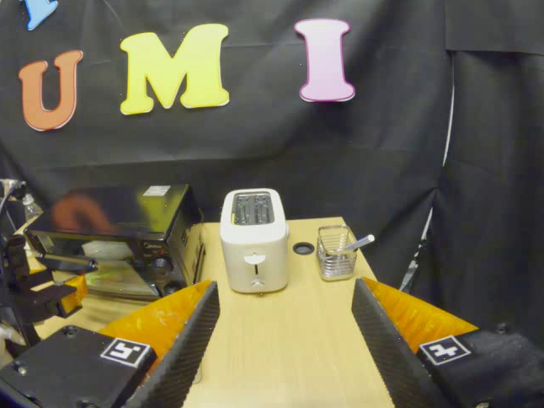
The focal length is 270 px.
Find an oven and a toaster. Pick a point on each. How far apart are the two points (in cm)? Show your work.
Oven: pixel (115, 224), depth ≈ 39.5 cm
Toaster: pixel (254, 241), depth ≈ 43.4 cm
Difference in the image plane ≈ 23.7 cm
Depth difference = 43.4 - 39.5 = 3.9 cm
Distance = √(difference in the image plane² + depth difference²) = √(23.7² + 3.9²) = 24.0 cm
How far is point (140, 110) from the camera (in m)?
0.735
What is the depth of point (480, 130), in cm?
63.7
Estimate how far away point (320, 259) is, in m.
0.515
